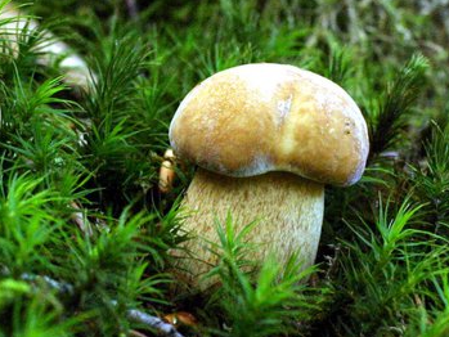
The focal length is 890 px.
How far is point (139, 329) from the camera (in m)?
0.270
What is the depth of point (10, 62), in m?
0.336
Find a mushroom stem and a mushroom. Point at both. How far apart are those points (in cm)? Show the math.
Mushroom stem: pixel (251, 206), depth ≈ 31.4 cm
Mushroom: pixel (263, 161), depth ≈ 29.7 cm
Difference across the image ≈ 1.6 cm
Depth difference = 31.4 - 29.7 = 1.7 cm
Total distance = sqrt(difference across the image^2 + depth difference^2) = sqrt(1.6^2 + 1.7^2) = 2.3 cm
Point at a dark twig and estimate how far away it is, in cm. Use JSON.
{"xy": [135, 318], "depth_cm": 26.2}
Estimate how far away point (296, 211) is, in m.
0.314
